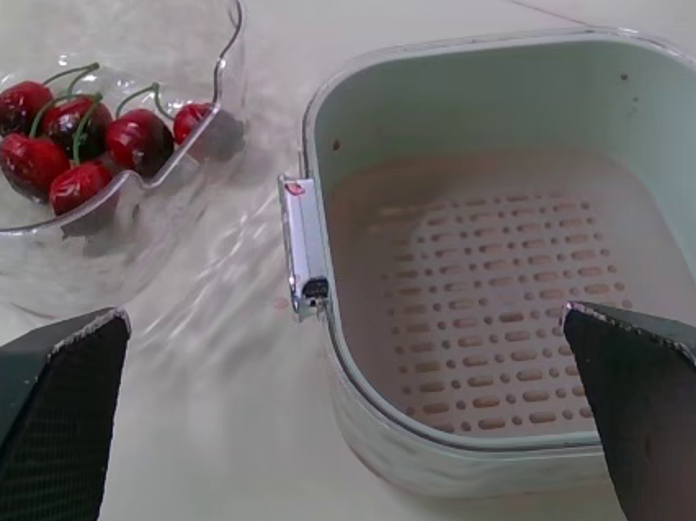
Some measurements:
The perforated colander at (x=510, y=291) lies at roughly 25.3 cm from the camera.
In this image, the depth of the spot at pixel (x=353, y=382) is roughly 16.3 cm.
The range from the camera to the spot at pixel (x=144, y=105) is 32.1 cm.
